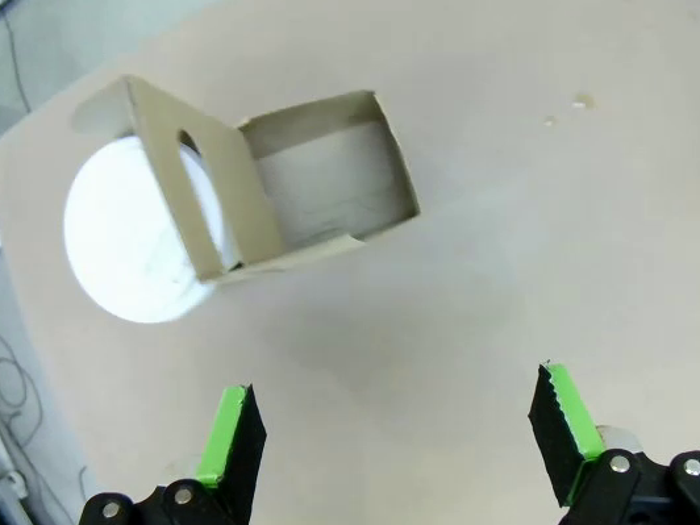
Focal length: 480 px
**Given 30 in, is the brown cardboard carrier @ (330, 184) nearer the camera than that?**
Yes.

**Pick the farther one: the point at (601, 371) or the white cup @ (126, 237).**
The point at (601, 371).

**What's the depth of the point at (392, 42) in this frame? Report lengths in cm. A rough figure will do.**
37 cm.

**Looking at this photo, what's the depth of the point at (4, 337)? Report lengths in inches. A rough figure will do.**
57 in.

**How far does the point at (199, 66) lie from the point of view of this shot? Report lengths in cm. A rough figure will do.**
38 cm.

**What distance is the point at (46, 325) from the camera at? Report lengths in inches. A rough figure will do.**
16 in.

